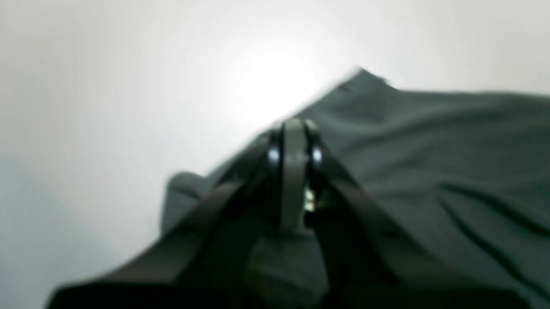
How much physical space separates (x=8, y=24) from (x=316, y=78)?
23.2 centimetres

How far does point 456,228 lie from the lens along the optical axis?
161 millimetres

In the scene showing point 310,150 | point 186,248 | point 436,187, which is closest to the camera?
point 186,248

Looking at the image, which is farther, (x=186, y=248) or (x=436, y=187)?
(x=436, y=187)

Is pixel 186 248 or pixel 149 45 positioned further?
pixel 149 45

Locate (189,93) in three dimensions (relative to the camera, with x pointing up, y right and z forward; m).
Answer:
(0.044, -0.061, 0.185)

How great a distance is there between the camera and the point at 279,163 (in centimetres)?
9.5

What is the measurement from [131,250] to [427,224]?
200 millimetres

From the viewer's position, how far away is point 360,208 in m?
0.069

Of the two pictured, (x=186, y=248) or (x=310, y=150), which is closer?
(x=186, y=248)

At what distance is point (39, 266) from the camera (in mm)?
179

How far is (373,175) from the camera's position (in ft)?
0.532

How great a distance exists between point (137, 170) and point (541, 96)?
0.984ft

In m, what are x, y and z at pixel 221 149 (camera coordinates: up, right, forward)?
(0.004, -0.038, 0.182)

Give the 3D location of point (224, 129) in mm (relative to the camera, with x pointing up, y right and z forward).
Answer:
(18, -36, 183)

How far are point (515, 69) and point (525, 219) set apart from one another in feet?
0.363

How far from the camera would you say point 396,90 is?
0.179 m

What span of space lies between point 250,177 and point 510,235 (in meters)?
0.188

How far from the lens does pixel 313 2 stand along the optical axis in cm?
18.7

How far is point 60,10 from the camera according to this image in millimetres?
193

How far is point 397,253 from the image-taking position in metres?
0.055

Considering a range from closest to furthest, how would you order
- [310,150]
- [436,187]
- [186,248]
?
[186,248] → [310,150] → [436,187]

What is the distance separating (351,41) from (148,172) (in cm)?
17.4
